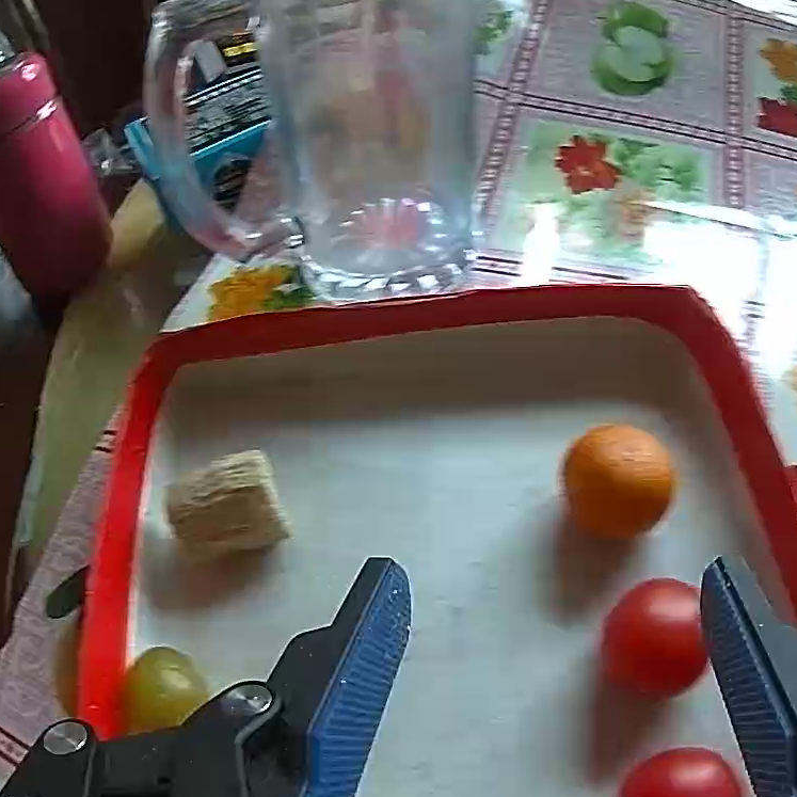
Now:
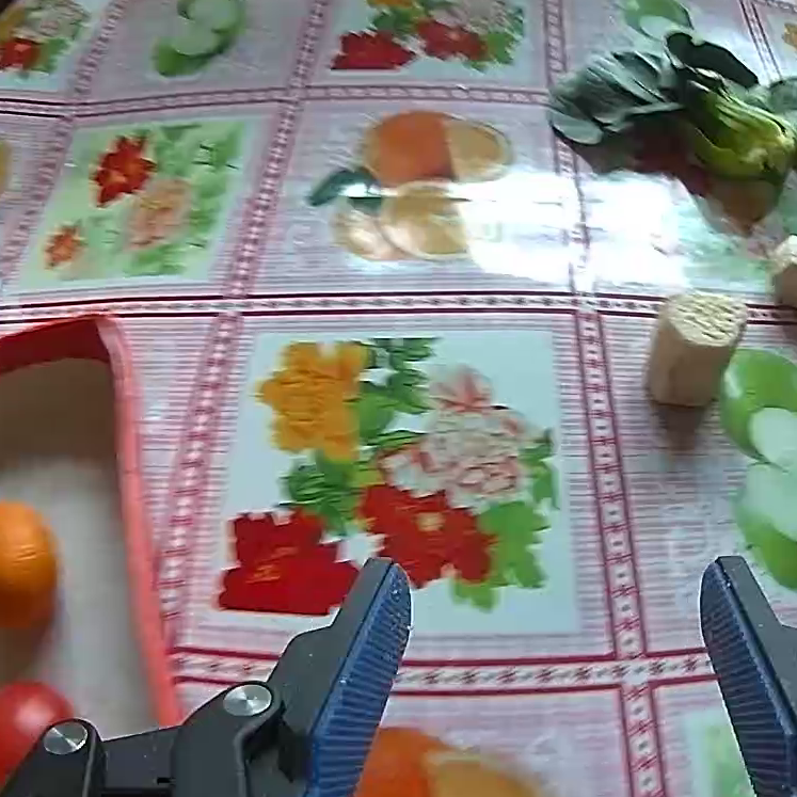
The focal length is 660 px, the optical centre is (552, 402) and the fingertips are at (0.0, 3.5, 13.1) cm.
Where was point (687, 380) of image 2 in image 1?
out of view
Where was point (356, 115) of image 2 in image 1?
[788, 172]
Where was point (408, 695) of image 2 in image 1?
out of view
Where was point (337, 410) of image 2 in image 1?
out of view
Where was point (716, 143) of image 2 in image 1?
out of view
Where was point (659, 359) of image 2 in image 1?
out of view
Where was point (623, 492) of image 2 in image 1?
out of view
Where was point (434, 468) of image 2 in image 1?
out of view
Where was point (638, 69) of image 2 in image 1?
out of view
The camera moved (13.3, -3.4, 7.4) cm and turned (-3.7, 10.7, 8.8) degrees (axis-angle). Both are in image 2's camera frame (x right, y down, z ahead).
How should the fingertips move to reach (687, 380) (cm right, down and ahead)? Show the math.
Match in image 1: out of view, so can't triangulate
Estimated depth ≈ 20.0 cm
Right of the camera = (x − centre x) × depth / focal length = (687 − 552) × 20.0 / 660 = 4.1 cm
Down from the camera = (y − centre y) × depth / focal length = (380 − 402) × 20.0 / 660 = -0.7 cm
From the fingertips = (right, down, depth) − fingertips = (4.1, -0.7, 20.0) − (0.0, 3.5, 13.1) = (4.1, -4.2, 6.9) cm
Would closing now pinch that exact spot? no
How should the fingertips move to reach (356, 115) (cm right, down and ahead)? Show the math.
Match in image 1: (788, 172)
Lens distortion: too large to triangulate
Estimated depth ≈ 26.7 cm
Right of the camera ≈ -8.8 cm
Down from the camera ≈ -12.9 cm
From the fingertips = (right, down, depth) − fingertips = (-8.8, -12.9, 26.7) − (0.0, 3.5, 13.1) = (-8.8, -16.4, 13.6) cm
Would closing now pinch that exact spot? no
